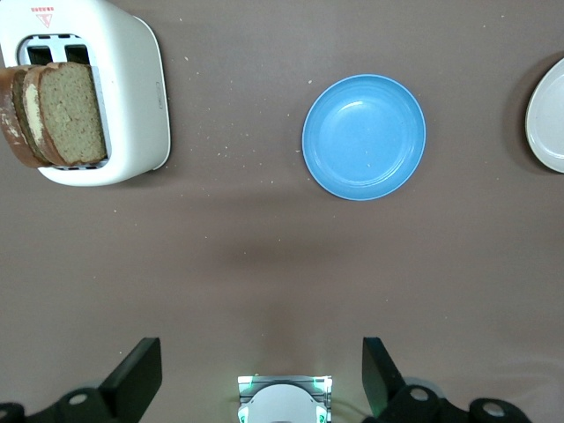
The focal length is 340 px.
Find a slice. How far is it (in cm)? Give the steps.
Pixel: (59, 92)
Edge pixels: (53, 64), (71, 165)
Apparent size = √((71 - 53)² + (165 - 64)²) = 103 px
True size ≈ 10.4 cm
Depth = focal length × true size / apparent size = 340 × 10.4 / 103 = 34.3 cm
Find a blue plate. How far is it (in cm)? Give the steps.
Pixel: (363, 138)
Edge pixels: (363, 75), (363, 199)
Apparent size = 199 - 75 = 124 px
True size ≈ 19.7 cm
Depth = focal length × true size / apparent size = 340 × 19.7 / 124 = 54.0 cm
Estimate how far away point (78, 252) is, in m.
0.625
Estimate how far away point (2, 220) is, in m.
0.606
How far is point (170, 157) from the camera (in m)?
0.575
